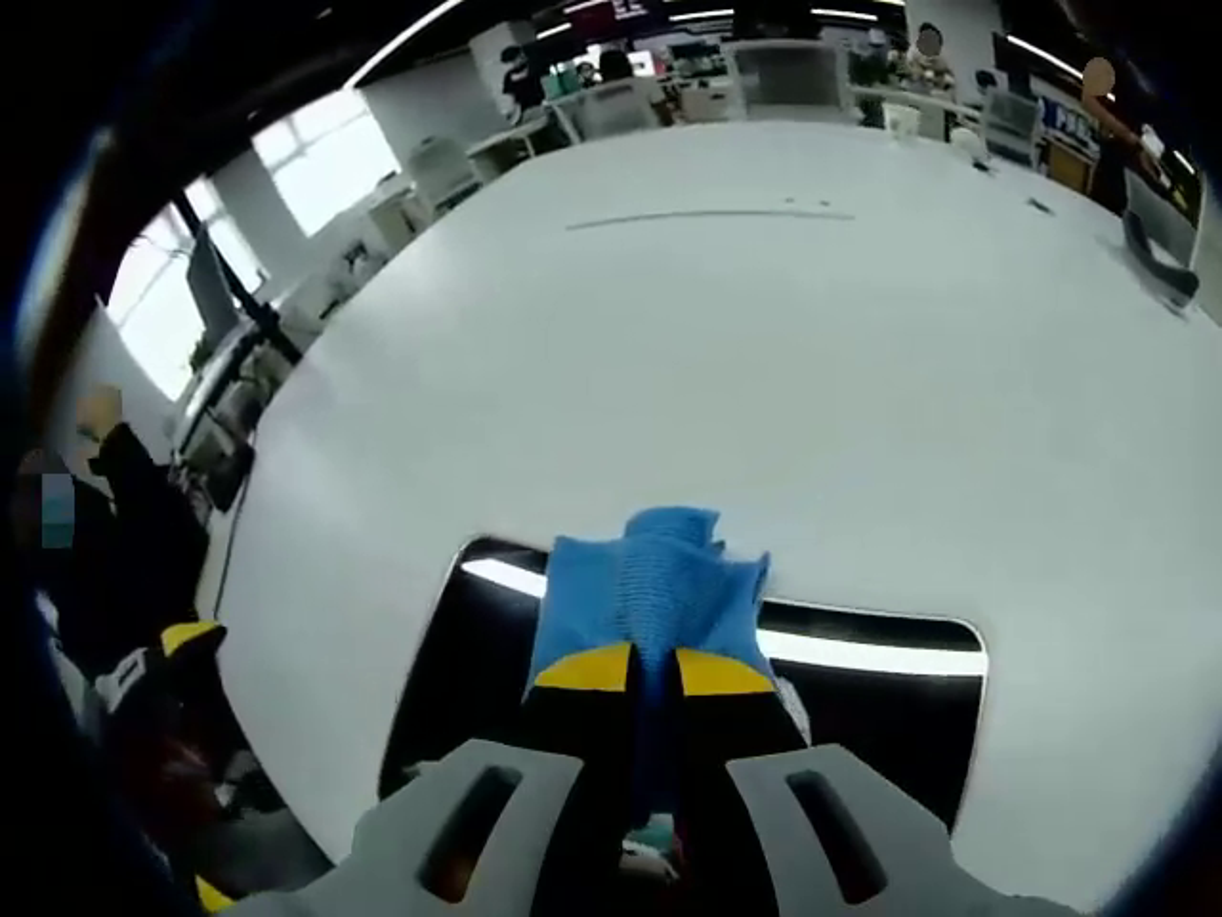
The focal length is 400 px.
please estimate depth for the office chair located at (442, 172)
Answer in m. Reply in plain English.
Measured from the camera, the office chair located at (442, 172) is 2.510 m away.
